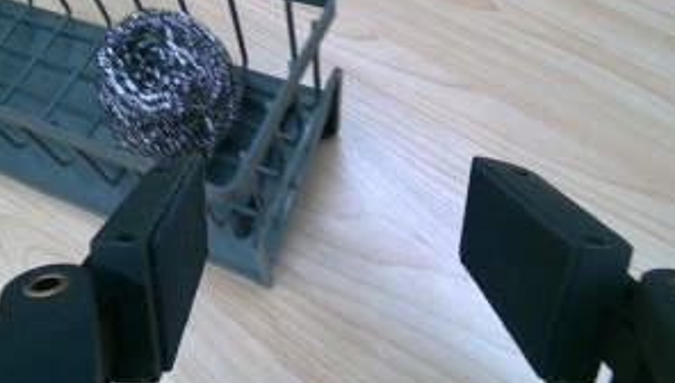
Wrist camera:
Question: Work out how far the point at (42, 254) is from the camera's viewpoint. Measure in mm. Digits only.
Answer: 246

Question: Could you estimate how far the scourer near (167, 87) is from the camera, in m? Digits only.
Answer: 0.176

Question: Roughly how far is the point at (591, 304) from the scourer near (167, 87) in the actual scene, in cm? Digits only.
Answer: 15.0

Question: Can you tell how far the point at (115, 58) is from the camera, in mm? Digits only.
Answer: 179

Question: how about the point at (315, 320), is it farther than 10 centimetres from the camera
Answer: Yes.

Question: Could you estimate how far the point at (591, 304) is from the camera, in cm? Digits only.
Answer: 7.8

